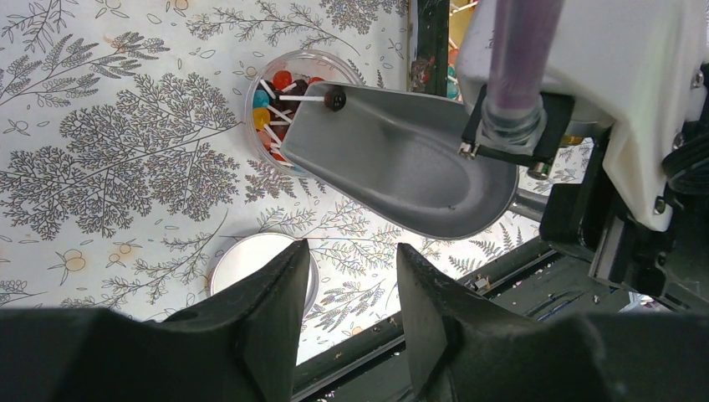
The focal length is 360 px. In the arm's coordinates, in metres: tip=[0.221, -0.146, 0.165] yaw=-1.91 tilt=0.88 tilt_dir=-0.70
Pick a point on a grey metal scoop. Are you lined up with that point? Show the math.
Grey metal scoop: pixel (377, 146)
Spot straight below the gripper: (276, 214)
Gap right in the picture ≈ 0.051 m
Gap up in the picture ≈ 0.050 m
Picture right, in the arm's axes = (cos(yaw), sin(yaw)) = (cos(-1.91), sin(-1.91)) = (-0.333, -0.943)
Picture up, in the arm's axes = (-sin(yaw), cos(yaw)) = (0.943, -0.333)
Move = gap right * picture right + gap up * picture up = 0.051 * (-0.333, -0.943) + 0.050 * (0.943, -0.333) = (0.030, -0.065) m
New position = tip + move = (0.221, -0.146) + (0.030, -0.065) = (0.251, -0.211) m
Length of the move = sqrt(0.030^2 + (-0.065)^2) = 0.072 m
Lined up (within 0.02 m)? 0.072 >= 0.02, so no
